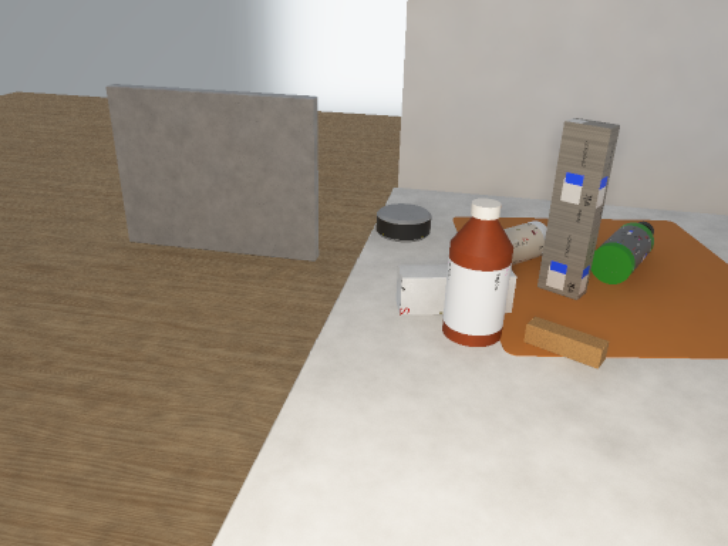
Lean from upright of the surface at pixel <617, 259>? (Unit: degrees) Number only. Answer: 1
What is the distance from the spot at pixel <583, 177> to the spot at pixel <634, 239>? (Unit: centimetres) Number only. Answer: 16.9
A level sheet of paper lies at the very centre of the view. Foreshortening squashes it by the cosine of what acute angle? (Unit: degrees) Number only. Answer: 64
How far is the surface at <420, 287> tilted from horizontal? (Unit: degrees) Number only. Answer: 90
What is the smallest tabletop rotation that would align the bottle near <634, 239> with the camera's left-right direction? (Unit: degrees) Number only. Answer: 53
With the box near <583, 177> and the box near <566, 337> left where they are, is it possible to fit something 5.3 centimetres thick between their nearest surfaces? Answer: Yes.
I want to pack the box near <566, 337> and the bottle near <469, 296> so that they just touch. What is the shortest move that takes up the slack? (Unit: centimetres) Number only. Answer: 2.5
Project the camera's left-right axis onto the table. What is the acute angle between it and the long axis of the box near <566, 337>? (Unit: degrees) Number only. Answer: 37
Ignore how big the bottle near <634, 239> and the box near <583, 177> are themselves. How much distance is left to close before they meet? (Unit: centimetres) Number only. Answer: 4.5
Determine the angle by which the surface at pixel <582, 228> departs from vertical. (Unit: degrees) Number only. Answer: 0
